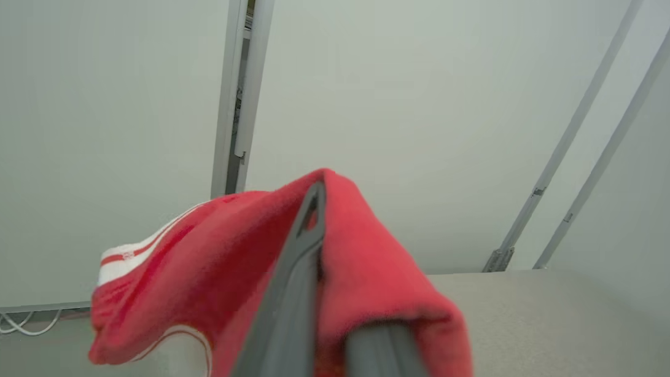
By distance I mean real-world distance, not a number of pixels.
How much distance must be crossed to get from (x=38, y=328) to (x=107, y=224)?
35.5 centimetres

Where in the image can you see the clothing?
(218, 258)

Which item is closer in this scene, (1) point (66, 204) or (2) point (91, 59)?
(2) point (91, 59)

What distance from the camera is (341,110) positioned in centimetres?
70.0

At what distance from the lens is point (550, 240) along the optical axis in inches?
42.58

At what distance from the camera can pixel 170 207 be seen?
2.238 feet

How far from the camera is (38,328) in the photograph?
0.702 metres

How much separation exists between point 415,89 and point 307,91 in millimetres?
272

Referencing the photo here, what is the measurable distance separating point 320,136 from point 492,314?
20.92 inches

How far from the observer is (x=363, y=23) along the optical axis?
61.5 cm

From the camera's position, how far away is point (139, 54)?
520 millimetres

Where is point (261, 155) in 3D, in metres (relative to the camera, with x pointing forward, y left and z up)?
(0.696, 0.172, 0.077)

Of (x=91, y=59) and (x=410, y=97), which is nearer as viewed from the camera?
(x=91, y=59)

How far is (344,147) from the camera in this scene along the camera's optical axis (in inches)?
29.64

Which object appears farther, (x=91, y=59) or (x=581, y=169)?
(x=581, y=169)

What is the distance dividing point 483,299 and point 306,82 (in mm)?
606

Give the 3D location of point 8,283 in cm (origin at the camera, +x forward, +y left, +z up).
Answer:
(62.6, 72.3, -21.2)

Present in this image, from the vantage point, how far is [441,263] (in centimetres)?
113.1
